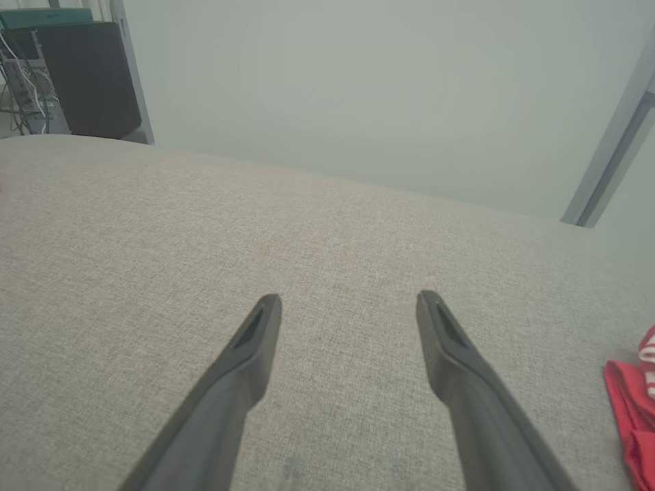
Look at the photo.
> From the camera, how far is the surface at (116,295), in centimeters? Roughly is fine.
23 cm
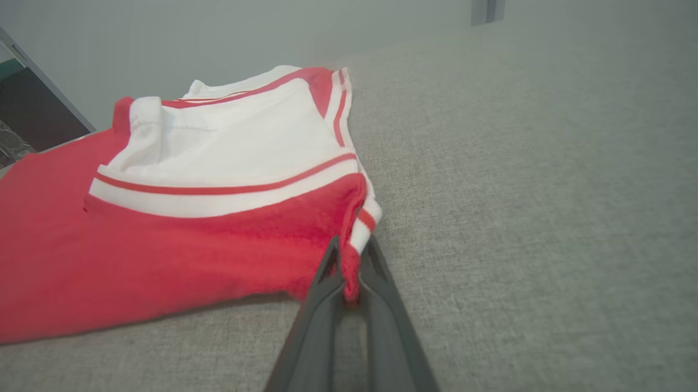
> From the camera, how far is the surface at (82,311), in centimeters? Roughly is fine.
11 cm
